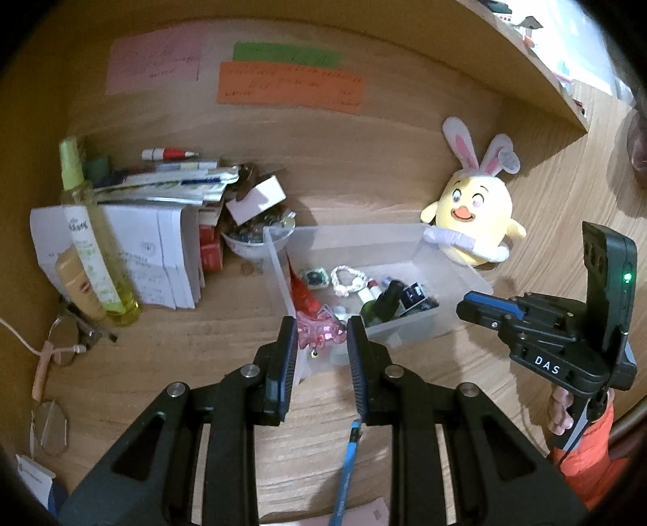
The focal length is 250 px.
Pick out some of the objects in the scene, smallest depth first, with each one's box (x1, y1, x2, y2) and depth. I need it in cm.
1. folded white paper: [30, 205, 202, 308]; 20.5 cm
2. small dark green bottle: [360, 280, 406, 327]; 22.4 cm
3. green sticky note: [233, 42, 342, 68]; 24.0 cm
4. orange sticky note: [217, 61, 364, 113]; 25.7 cm
5. red marker: [142, 148, 199, 161]; 27.0 cm
6. white bowl: [222, 229, 294, 262]; 31.3 cm
7. beaded bracelet: [330, 265, 368, 297]; 32.3 cm
8. yellow plush toy: [421, 117, 526, 266]; 36.6 cm
9. clear plastic bin: [263, 223, 492, 382]; 39.2 cm

